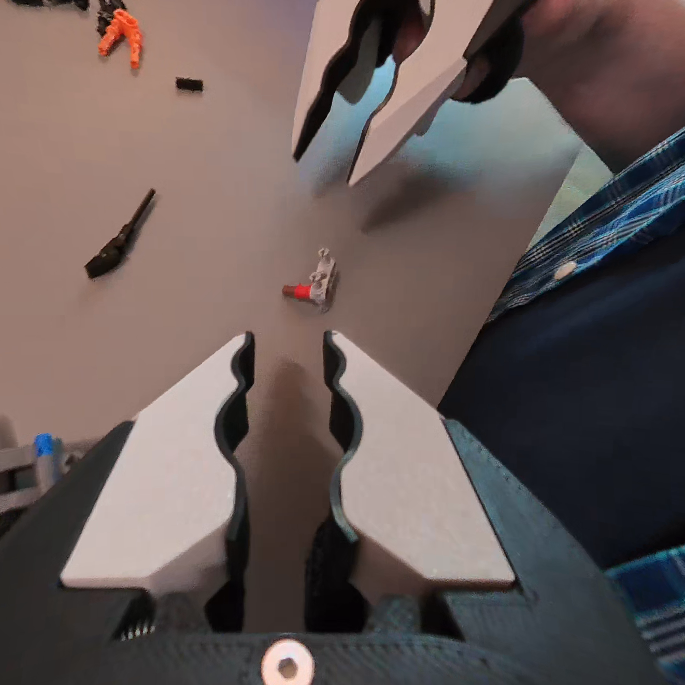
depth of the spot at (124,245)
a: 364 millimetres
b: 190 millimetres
b: 190 millimetres
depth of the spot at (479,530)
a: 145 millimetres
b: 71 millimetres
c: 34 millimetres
b: 71 millimetres
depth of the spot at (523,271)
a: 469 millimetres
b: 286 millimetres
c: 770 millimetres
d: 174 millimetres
b: 286 millimetres
